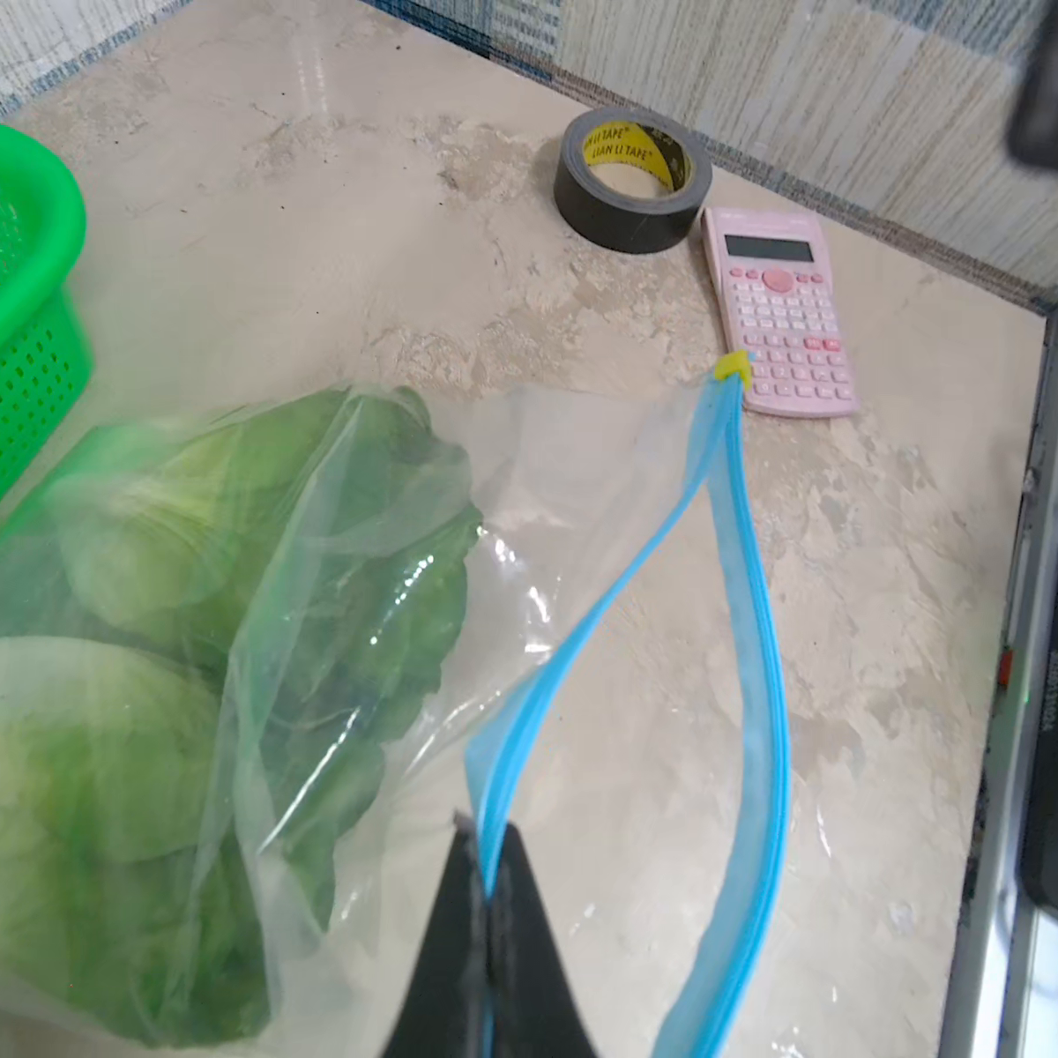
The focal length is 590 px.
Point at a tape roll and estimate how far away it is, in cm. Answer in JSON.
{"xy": [614, 134], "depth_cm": 43.4}
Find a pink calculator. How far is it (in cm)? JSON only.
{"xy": [767, 251], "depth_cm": 41.0}
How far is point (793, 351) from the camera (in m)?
0.375
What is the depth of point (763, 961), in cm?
24.4
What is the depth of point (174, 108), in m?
0.436
